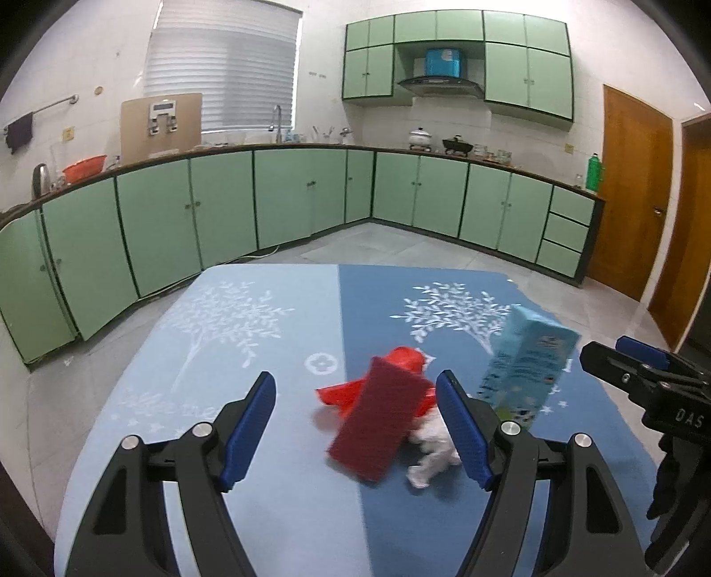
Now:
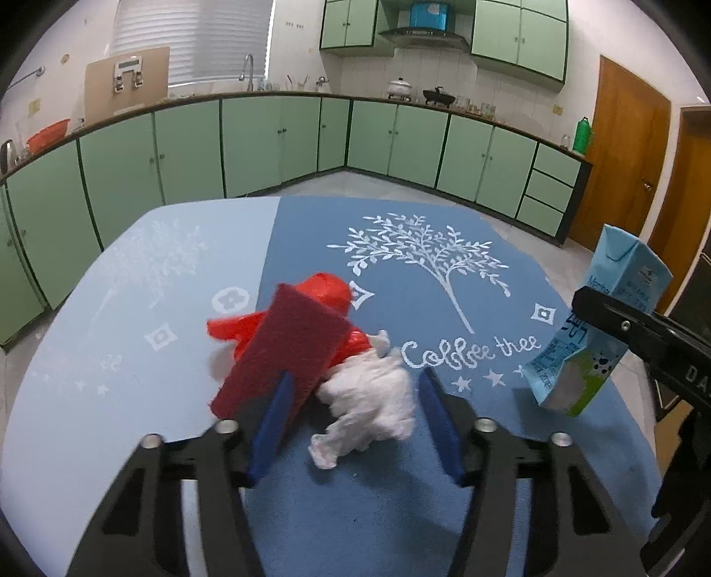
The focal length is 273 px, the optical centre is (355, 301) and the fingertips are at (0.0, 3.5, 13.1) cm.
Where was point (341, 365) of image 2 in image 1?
[425, 417]
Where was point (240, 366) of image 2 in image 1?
[350, 421]
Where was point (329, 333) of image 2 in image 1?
[416, 393]
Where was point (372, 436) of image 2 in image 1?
[450, 463]
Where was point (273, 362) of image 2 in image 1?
[377, 417]
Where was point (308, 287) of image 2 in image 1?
[394, 358]
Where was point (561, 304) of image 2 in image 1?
[576, 355]
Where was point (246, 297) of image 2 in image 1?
[335, 361]
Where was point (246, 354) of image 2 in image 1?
[354, 412]
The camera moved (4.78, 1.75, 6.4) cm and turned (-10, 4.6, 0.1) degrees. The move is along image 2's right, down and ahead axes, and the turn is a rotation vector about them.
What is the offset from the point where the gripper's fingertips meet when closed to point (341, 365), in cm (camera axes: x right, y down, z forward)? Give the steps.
Match in image 1: (425, 417)
Lens distortion: too large to triangulate
Depth ≈ 12.7 cm
Right of the camera = (x − centre x) × depth ÷ focal length = (341 − 355) × 12.7 ÷ 273 = -0.7 cm
Down from the camera = (y − centre y) × depth ÷ focal length = (365 − 301) × 12.7 ÷ 273 = 3.0 cm
Offset = (right, down, depth) − fingertips = (-0.7, 3.0, 12.7) − (0.0, 3.5, 13.1) = (-0.7, -0.5, -0.4) cm
Between the fingers? yes
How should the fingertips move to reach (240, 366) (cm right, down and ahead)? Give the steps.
Match in image 1: (350, 421)
Lens distortion: too large to triangulate
Depth ≈ 12.4 cm
Right of the camera ≈ -5.7 cm
Down from the camera ≈ 3.2 cm
Offset = (right, down, depth) − fingertips = (-5.7, 3.2, 12.4) − (0.0, 3.5, 13.1) = (-5.7, -0.3, -0.7) cm
Between the fingers? no
